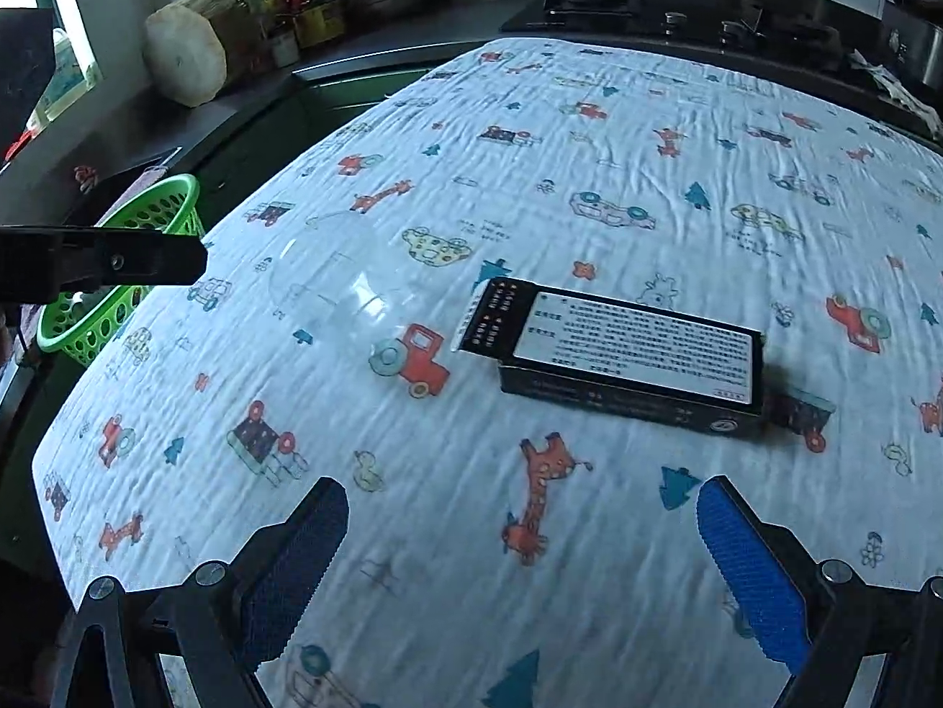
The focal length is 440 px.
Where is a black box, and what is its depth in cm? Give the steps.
Pixel: (566, 346)
Edge pixels: (603, 411), (626, 302)
Size in the image = √((626 - 603)² + (411 - 302)²) = 111 px
Physical size ≈ 4.8 cm
Distance from the camera = focal length × physical size / size in the image = 440 × 4.8 / 111 = 19.0 cm
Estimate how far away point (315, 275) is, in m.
0.253
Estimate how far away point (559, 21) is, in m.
0.662
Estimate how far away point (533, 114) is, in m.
0.353
